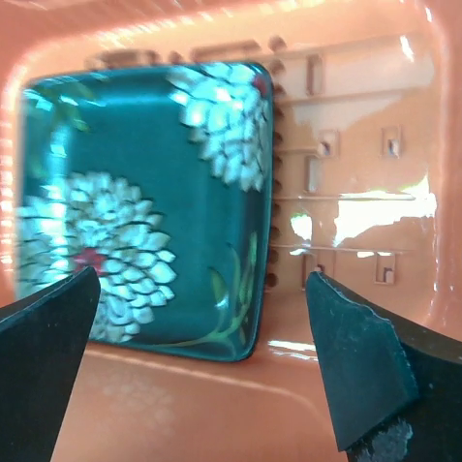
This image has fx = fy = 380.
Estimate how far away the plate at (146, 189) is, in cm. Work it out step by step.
Real size ≈ 19.9 cm
Edges: (137, 347), (150, 68)
Apparent size = sqrt((150 - 137)^2 + (347 - 68)^2) = 279 px
Depth = focal length * real size / apparent size = 380 * 19.9 / 279 = 27.1 cm
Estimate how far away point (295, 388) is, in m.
0.231
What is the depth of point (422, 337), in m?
0.085
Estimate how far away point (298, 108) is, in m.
0.257
